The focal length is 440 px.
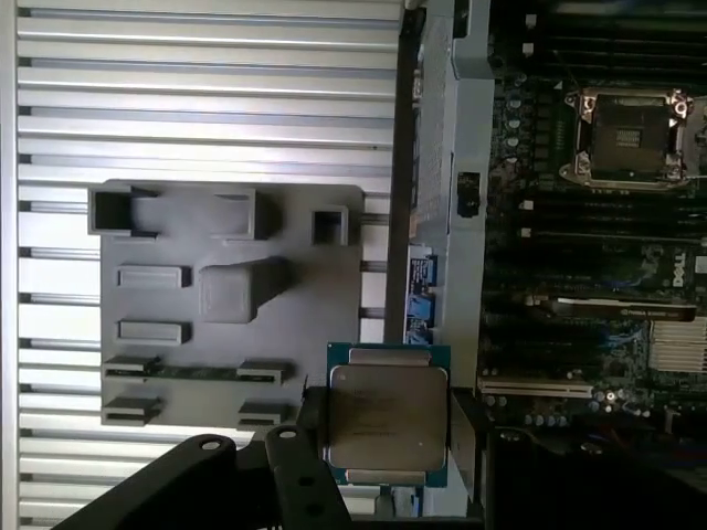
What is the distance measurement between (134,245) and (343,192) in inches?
7.07

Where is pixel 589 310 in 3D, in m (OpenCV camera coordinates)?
(0.149, 0.026, 0.276)

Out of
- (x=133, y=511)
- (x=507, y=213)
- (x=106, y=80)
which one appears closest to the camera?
(x=133, y=511)

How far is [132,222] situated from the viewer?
1.186ft

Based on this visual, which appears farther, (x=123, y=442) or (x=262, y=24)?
(x=123, y=442)

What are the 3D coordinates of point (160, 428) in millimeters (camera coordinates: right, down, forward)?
(-171, 140, 381)

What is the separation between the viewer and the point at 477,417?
13.4 centimetres

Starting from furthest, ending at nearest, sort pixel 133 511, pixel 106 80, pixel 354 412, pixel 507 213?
pixel 106 80 > pixel 507 213 > pixel 354 412 > pixel 133 511

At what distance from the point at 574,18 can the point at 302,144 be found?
0.761 feet

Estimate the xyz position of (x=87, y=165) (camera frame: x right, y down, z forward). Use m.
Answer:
(-0.226, -0.089, 0.366)

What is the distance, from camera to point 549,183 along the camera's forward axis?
0.34 metres

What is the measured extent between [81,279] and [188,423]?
0.505 feet

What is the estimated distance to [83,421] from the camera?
1.250ft

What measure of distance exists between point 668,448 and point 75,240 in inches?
20.31

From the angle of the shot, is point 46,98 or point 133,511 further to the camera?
point 46,98

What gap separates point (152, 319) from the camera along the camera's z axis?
36.5cm

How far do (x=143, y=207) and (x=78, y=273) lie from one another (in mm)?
83

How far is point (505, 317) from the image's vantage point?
0.35m

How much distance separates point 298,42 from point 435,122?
0.585 feet

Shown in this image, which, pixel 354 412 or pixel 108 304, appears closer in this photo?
pixel 354 412

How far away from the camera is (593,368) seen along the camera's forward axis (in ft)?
1.14

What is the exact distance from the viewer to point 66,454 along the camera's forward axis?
15.11 inches

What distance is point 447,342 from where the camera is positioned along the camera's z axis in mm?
195
